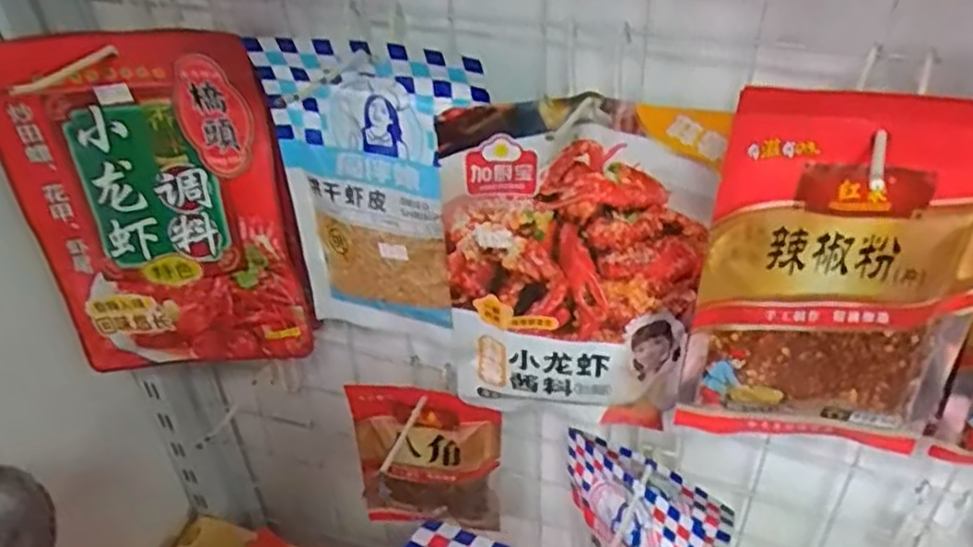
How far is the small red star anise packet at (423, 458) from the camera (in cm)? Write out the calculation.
Endpoints: (358, 454), (501, 454)
Physical size ≈ 12.3 cm
Apparent size = 501 - 358 = 143 px
Focal length ≈ 740 px
Distance from the camera = focal length × physical size / apparent size = 740 × 12.3 / 143 = 63.7 cm
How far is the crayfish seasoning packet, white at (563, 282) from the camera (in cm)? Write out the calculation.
Endpoints: (578, 123), (580, 405)
Physical size ≈ 17.8 cm
Apparent size = √((580 - 578)² + (405 - 123)²) = 282 px
Distance from the camera = focal length × physical size / apparent size = 740 × 17.8 / 282 = 46.7 cm
